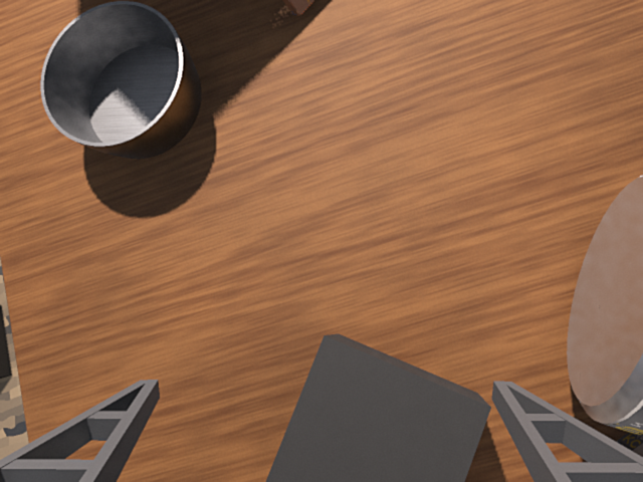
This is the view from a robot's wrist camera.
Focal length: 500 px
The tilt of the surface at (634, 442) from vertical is 15 deg.
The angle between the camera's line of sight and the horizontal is 76 deg.
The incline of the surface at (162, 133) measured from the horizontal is 84 deg.
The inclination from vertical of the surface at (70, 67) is 7 deg.
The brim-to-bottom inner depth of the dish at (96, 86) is 1.1 inches.
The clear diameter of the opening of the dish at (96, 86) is 2.7 inches.
